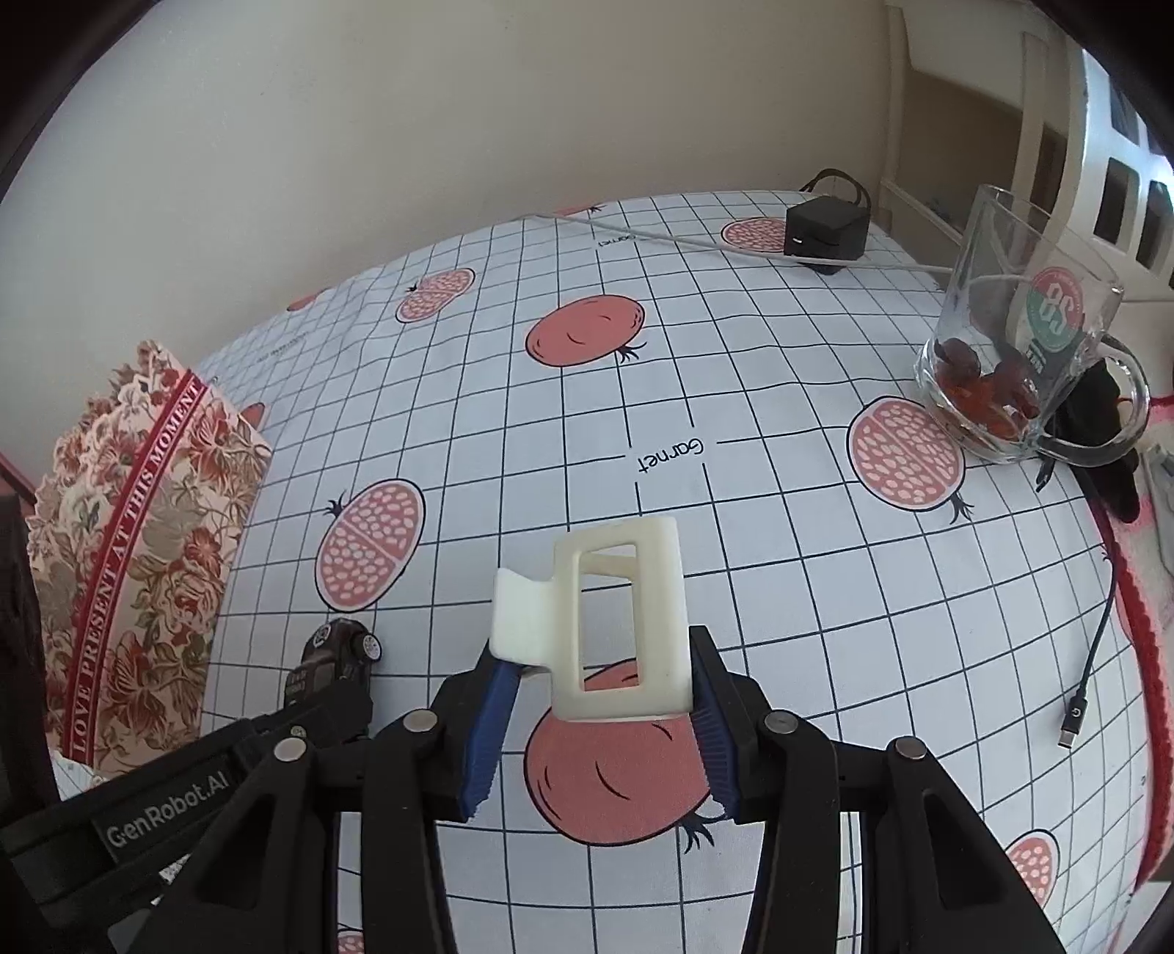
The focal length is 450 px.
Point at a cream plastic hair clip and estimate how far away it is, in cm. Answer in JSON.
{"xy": [536, 614], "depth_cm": 11.0}
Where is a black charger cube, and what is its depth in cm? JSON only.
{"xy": [825, 227], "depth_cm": 21.8}
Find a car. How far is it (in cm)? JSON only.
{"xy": [340, 650], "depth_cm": 14.7}
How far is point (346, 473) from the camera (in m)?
0.225
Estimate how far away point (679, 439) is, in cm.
19.6
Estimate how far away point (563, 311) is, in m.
0.261
